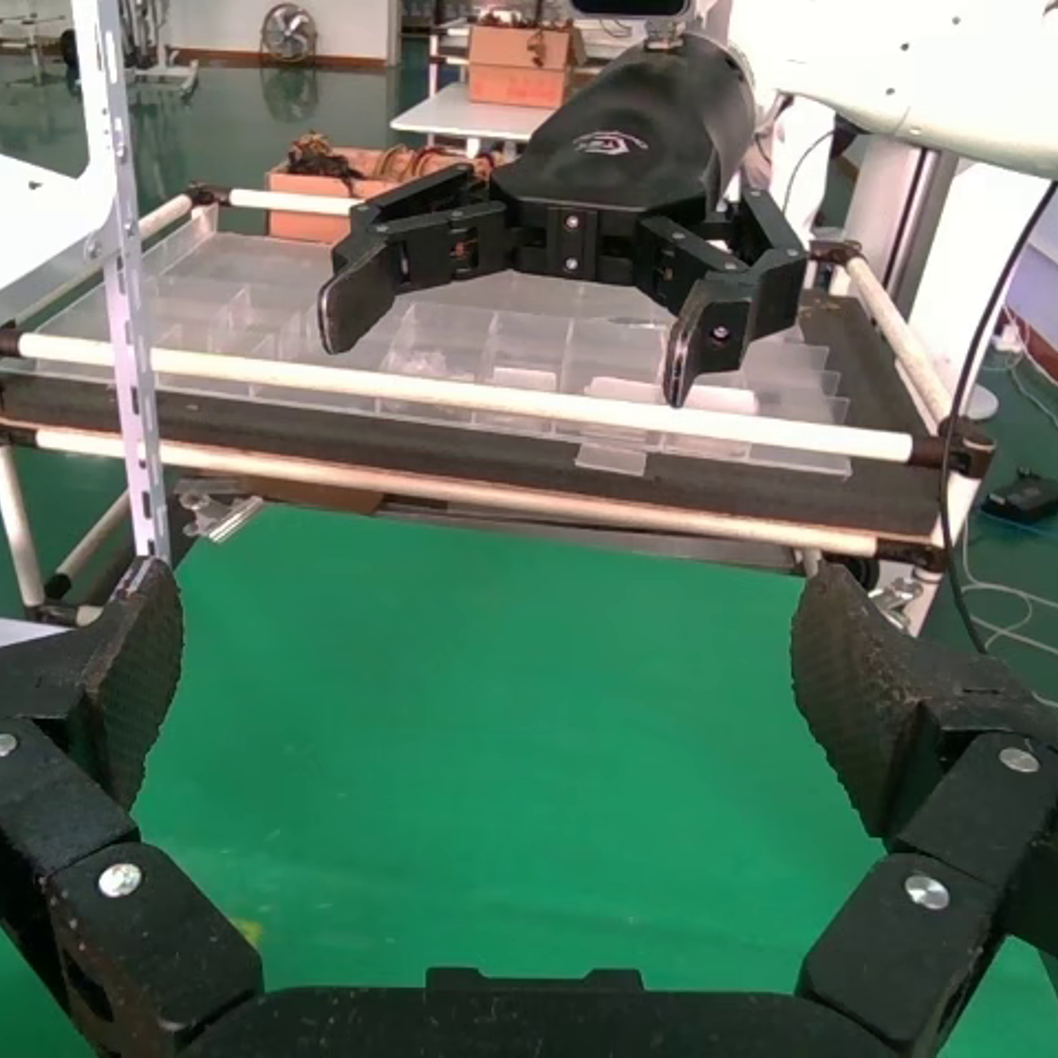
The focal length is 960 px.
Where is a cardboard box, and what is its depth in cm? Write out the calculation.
Location: (525, 60)
Edge pixels: (470, 67), (574, 67)
Apparent size = 574 - 470 = 104 px
Physical size ≈ 38.3 cm
Distance = focal length · physical size / apparent size = 960 · 38.3 / 104 = 353.5 cm
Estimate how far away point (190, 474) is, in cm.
109.6
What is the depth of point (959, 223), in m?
1.739
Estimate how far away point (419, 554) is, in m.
0.813
